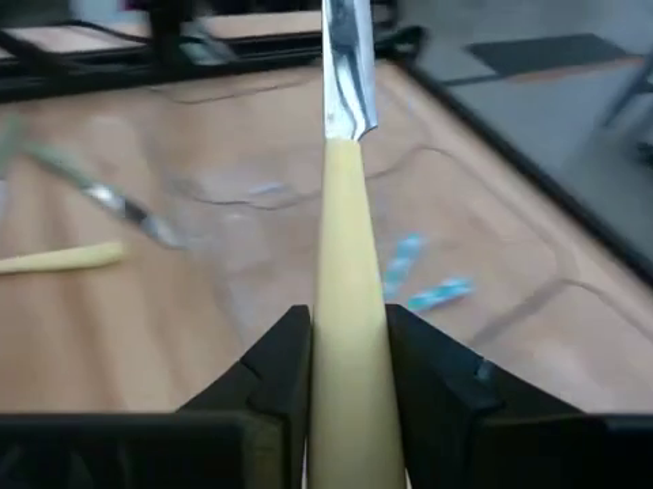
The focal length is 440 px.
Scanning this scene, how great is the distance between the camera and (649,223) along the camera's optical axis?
2.065 m

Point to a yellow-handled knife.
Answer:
[346,231]

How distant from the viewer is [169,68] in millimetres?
572

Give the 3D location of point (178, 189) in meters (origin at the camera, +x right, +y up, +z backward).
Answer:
(-0.156, 0.058, -0.458)

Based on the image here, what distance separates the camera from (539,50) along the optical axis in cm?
305.5

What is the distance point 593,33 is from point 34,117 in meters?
4.075

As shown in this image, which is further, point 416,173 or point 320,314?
point 416,173

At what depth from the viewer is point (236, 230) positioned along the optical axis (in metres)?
0.438

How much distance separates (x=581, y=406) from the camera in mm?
394

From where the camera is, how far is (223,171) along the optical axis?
489mm

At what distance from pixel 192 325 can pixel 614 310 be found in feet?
1.408

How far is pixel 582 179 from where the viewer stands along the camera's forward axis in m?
2.186

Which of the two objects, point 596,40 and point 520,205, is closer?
point 520,205

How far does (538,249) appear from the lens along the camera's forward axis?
51.5 centimetres

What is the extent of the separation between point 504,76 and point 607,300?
2.594 meters

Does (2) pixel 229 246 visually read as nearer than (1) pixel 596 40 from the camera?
Yes

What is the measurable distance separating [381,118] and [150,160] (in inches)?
12.55

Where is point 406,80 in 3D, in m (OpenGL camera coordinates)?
(0.125, 0.260, -0.707)
